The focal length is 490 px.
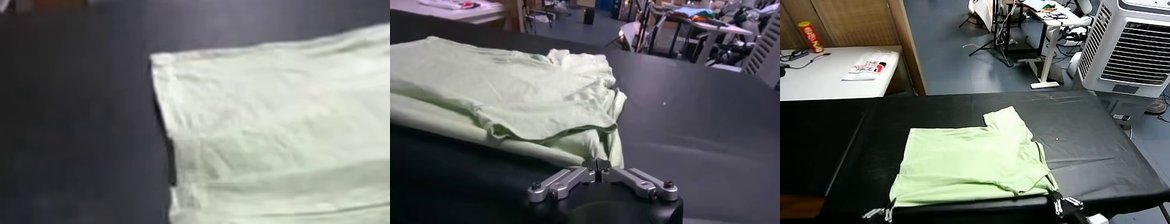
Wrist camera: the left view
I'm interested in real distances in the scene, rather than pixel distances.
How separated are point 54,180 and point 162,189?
78mm

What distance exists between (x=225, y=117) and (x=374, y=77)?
5.60 inches

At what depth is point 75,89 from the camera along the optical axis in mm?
461

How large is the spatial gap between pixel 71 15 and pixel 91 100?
0.244 m

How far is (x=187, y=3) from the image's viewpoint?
0.644 meters

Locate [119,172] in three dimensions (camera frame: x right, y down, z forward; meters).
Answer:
(-0.053, 0.043, 0.340)

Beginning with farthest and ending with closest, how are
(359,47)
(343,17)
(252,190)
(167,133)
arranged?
(343,17) → (359,47) → (167,133) → (252,190)

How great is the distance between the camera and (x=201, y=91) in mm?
427

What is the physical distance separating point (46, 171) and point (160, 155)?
83 millimetres

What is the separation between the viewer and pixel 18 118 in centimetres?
41.9

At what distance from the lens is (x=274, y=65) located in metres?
0.465

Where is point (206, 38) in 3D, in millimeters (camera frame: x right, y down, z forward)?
(13, -78, 545)

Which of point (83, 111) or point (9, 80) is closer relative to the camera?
point (83, 111)

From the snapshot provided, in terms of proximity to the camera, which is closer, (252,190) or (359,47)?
(252,190)

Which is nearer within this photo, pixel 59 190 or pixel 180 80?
pixel 59 190

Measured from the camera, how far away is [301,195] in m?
0.298

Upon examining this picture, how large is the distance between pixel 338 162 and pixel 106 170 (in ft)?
0.531

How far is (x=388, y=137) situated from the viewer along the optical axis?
0.344 metres

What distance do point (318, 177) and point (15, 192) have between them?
0.204m

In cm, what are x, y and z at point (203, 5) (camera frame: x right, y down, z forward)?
(1.2, -13.4, 63.9)

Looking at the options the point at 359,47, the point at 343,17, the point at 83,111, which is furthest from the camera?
the point at 343,17

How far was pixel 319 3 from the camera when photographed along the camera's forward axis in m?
0.615

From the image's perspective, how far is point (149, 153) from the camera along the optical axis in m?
0.358
